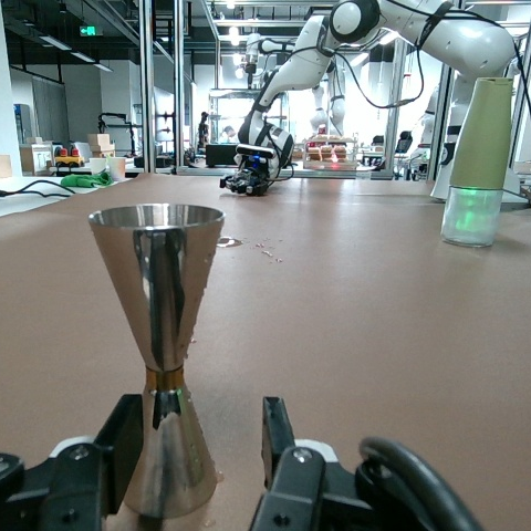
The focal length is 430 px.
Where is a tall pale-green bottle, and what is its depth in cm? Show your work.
Location: (471, 215)
Endpoints: (466, 244), (494, 77)
Span in pixels = √((494 - 466)² + (244 - 77)²) = 169 px
Actual span ≈ 22.9 cm
Distance from the camera = focal length × actual span / span in pixels = 430 × 22.9 / 169 = 58.3 cm
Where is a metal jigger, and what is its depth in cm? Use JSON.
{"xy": [156, 248], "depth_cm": 13.2}
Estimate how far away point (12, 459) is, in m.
0.110
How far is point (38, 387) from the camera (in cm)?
25.6
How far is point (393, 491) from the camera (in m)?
0.099
